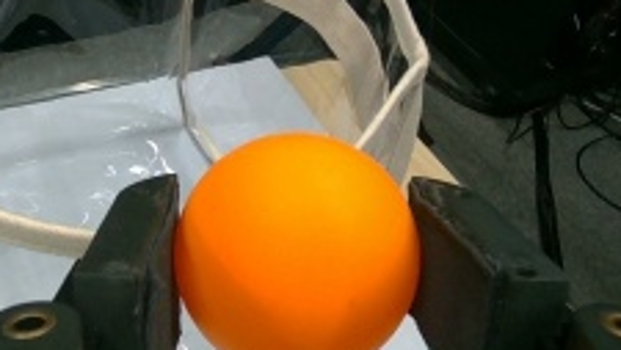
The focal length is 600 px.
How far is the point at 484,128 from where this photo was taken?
1646 millimetres

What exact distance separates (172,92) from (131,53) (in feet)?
0.27

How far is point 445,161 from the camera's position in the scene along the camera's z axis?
1526mm

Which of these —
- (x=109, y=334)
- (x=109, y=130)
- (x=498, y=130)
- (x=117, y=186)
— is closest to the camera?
(x=109, y=334)

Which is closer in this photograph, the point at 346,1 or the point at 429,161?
the point at 346,1

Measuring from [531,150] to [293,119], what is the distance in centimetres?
125.4

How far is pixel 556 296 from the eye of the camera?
0.07 metres

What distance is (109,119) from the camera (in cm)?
45.8

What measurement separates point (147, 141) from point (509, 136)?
135.1 cm

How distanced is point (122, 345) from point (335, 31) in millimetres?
289

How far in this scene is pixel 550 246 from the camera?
4.614ft

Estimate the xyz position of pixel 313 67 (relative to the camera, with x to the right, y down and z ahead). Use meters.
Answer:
(0.001, -0.105, 0.591)

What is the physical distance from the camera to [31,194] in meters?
0.40

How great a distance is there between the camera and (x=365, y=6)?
12.38 inches

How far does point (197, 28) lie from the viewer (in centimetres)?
39.4

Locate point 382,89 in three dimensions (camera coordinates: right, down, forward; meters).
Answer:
(0.033, -0.040, 0.288)

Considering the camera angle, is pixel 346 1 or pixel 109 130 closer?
pixel 346 1
